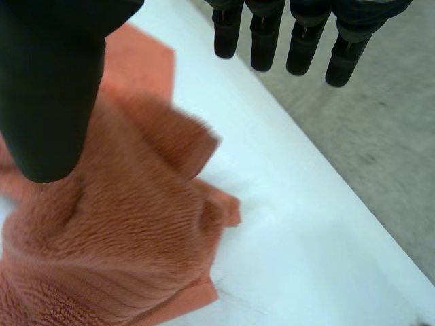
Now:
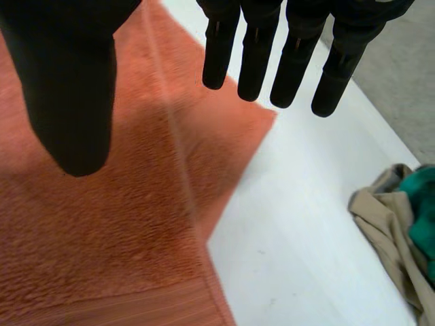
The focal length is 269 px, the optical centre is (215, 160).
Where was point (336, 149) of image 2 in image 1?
[349, 309]
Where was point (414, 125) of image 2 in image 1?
[433, 254]
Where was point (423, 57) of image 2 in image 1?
[430, 185]
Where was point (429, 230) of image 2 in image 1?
out of view
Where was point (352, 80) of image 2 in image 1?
[358, 198]
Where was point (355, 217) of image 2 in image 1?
out of view
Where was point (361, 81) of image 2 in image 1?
[368, 200]
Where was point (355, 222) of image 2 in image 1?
out of view
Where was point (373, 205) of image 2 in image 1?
out of view
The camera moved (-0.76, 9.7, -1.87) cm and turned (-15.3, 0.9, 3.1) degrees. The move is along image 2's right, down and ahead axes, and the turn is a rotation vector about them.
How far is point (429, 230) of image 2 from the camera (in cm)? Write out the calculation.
Match in image 1: out of view, so can't triangulate
Depth by eye: about 26.9 cm
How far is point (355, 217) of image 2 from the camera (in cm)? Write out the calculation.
Match in image 1: out of view, so can't triangulate
Depth by eye: about 30.7 cm
